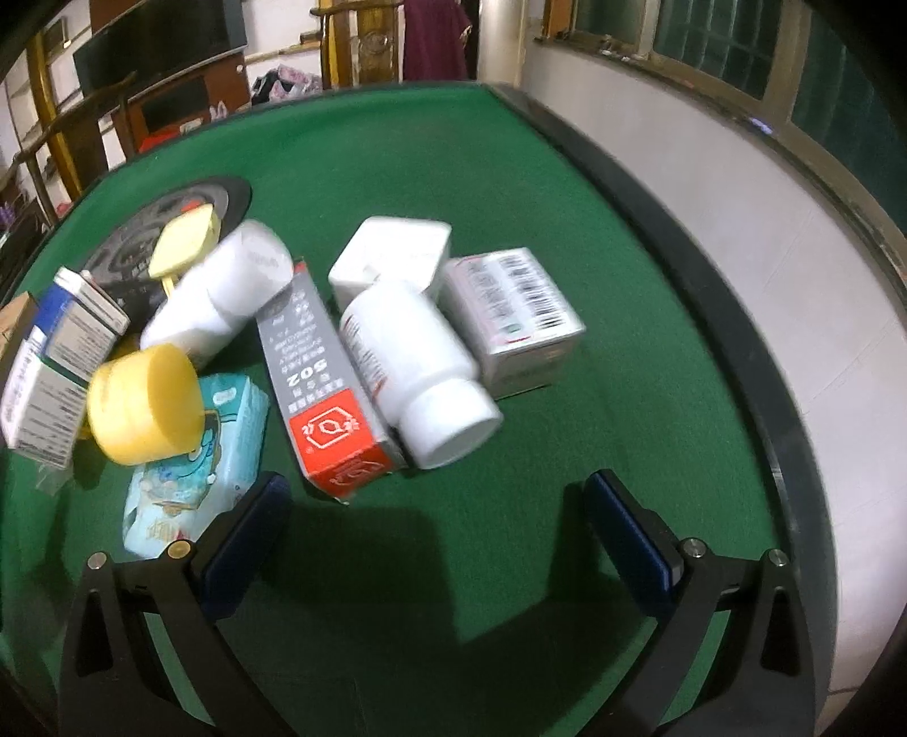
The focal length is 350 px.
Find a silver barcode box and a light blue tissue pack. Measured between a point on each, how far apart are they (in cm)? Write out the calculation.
Silver barcode box: pixel (513, 309), depth: about 11.3 cm
Light blue tissue pack: pixel (196, 477), depth: about 9.8 cm
Gap in the image plane: about 12.4 cm
Depth gap = 11.3 - 9.8 = 1.5 cm
Straight-line distance = sqrt(gap in the image plane^2 + depth gap^2) = sqrt(12.4^2 + 1.5^2) = 12.5 cm
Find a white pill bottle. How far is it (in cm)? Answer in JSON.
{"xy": [417, 369], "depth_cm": 10.3}
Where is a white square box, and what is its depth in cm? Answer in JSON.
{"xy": [391, 258], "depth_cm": 13.7}
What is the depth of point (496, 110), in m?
0.361
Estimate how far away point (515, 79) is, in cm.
123.8
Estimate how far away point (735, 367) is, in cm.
14.0
